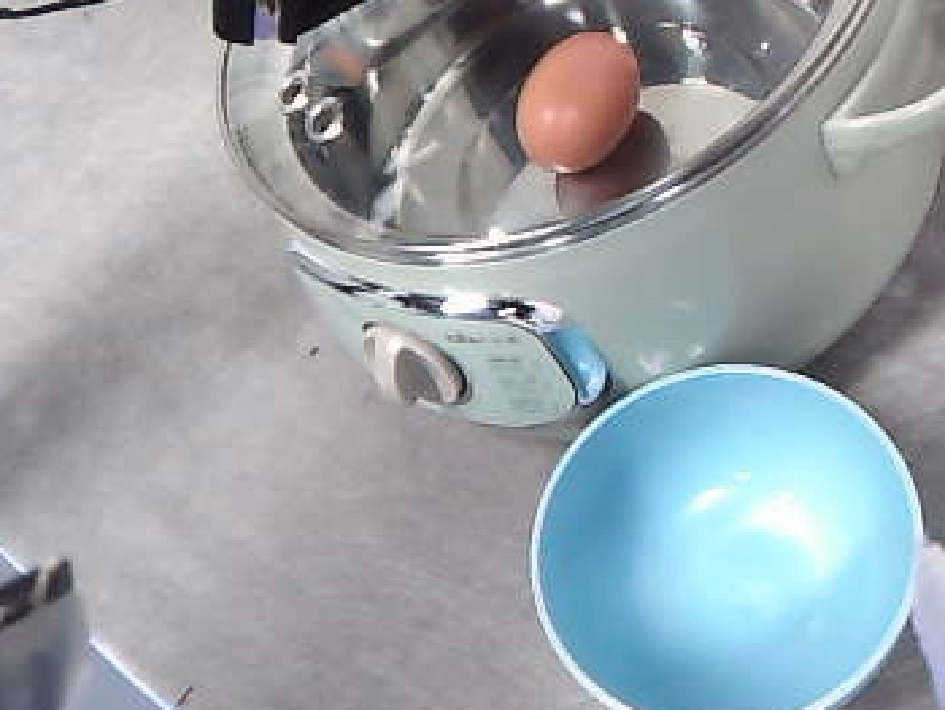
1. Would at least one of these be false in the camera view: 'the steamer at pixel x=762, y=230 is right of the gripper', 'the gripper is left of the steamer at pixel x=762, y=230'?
no
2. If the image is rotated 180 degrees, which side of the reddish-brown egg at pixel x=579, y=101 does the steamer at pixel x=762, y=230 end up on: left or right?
left
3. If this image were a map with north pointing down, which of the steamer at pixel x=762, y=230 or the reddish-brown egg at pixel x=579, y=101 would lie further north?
the steamer
